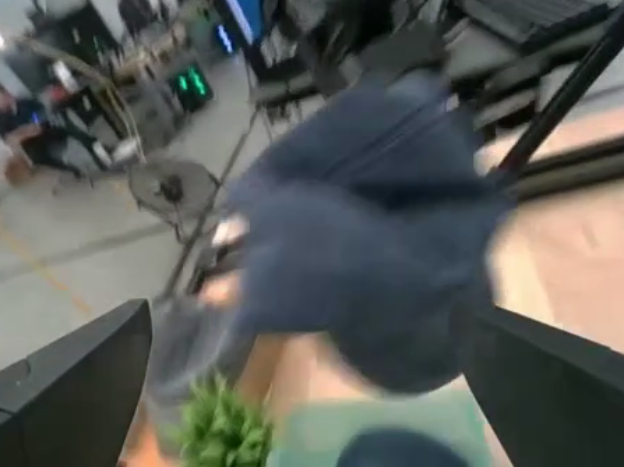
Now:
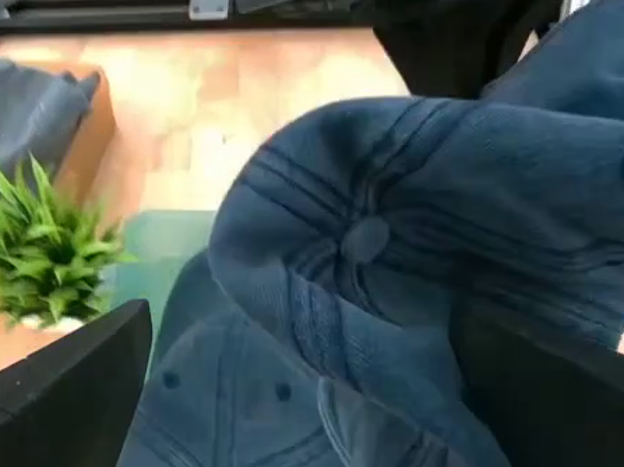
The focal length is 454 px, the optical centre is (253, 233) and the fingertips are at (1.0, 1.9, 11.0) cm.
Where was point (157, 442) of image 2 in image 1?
out of view
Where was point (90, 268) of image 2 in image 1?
[252, 455]
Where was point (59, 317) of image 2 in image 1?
out of view
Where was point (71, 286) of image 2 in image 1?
out of view
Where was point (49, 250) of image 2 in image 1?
[224, 439]
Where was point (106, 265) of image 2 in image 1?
[265, 452]
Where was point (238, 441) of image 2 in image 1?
out of view
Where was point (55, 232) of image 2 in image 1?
[227, 425]
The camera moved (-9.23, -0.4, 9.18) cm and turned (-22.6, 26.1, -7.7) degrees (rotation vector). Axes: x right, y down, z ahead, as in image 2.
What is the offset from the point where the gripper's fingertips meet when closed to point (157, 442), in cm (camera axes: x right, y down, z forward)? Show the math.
Match in image 1: out of view, so can't triangulate
Depth ≈ 25.6 cm
Right of the camera = (x − centre x) × depth / focal length = (157 − 253) × 25.6 / 454 = -5.4 cm
Down from the camera = (y − centre y) × depth / focal length = (442 − 233) × 25.6 / 454 = 11.8 cm
From the fingertips = (right, down, depth) − fingertips = (-5.4, 11.8, 25.6) − (1.0, 1.9, 11.0) = (-6.4, 9.9, 14.6) cm
Would closing now pinch that exact spot? no
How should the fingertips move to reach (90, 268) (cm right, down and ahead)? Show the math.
Match in image 1: (252, 455)
Lens distortion: small
Without the rotation = (252, 455) rotated by (22.6, -26.1, 7.7) degrees = (20, 255)
Disparity in x = 20 − 90 = -70 px
Pixels from centre = 20 − 253 = -233 px
Depth = (focal length × move right − pixels from centre × move ahead) / disparity = (454 × (-9.23) − (-233) × 9.18) / (-70) = (-4190.42 − (-2138.94)) / (-70) = -2051.48 / (-70) = 29.3 cm
Right of the camera = (x − centre x) × depth / focal length = (90 − 253) × 29.3 / 454 = -10.5 cm
Down from the camera = (y − centre y) × depth / focal length = (268 − 233) × 29.3 / 454 = 2.3 cm
From the fingertips = (right, down, depth) − fingertips = (-10.5, 2.3, 29.3) − (1.0, 1.9, 11.0) = (-11.5, 0.4, 18.3) cm
Would closing now pinch that exact spot? no
